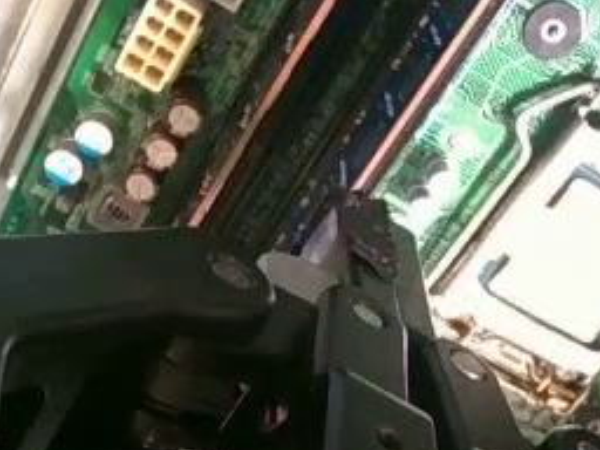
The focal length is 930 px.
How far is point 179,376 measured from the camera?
0.11 m

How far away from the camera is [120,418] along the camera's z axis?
4.14 inches

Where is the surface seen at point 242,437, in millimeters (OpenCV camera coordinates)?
(-7, 25, 110)

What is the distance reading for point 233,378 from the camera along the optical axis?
11.0 centimetres

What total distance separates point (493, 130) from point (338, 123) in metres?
0.03

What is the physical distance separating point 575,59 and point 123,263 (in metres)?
0.12

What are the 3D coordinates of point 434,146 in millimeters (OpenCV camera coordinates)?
(29, -17, 201)

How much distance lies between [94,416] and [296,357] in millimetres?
25

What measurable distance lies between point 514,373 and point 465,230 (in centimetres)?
4.1

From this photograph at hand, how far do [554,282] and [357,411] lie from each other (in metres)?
0.13

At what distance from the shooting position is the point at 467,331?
8.61 inches

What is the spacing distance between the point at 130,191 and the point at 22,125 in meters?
0.04

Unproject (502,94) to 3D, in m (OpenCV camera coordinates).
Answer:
(0.043, -0.027, 0.195)

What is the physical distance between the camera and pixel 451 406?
11.2 cm

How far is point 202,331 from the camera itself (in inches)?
4.08

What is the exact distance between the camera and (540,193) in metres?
0.20

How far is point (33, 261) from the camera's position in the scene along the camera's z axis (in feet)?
0.31

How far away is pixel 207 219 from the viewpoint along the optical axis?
194mm
